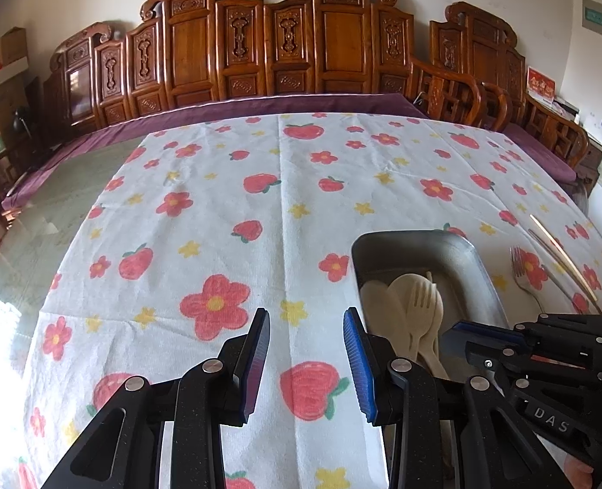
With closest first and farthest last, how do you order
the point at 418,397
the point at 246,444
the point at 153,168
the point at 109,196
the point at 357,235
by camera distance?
the point at 418,397, the point at 246,444, the point at 357,235, the point at 109,196, the point at 153,168

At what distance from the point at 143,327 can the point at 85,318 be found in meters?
0.089

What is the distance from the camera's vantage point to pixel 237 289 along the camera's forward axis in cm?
24.9

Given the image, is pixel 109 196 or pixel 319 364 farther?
pixel 109 196

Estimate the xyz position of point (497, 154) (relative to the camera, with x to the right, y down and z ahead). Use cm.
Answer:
(46.5, -21.9, 48.0)

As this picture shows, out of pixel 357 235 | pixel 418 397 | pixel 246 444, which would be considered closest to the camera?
pixel 418 397

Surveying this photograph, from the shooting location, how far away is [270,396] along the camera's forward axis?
18.0 centimetres

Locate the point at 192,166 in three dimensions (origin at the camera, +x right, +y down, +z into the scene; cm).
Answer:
(-18.5, -13.3, 41.4)

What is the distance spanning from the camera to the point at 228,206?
335mm

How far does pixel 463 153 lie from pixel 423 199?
242 mm

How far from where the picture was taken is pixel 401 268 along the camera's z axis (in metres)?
0.254

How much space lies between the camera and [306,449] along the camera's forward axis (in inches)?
5.90

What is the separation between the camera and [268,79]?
102.7 cm

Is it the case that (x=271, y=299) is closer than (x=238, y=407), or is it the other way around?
(x=238, y=407)

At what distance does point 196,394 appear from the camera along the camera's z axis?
6.3cm

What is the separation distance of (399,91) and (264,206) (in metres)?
1.133

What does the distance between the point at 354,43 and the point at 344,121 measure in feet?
2.548

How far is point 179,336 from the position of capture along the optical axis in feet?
0.698

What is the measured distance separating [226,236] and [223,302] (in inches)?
3.41

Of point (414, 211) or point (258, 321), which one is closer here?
point (258, 321)

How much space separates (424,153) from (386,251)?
0.313 meters

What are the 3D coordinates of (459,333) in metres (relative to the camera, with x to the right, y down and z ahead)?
(0.099, 0.055, 0.139)

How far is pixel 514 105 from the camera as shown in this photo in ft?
3.362
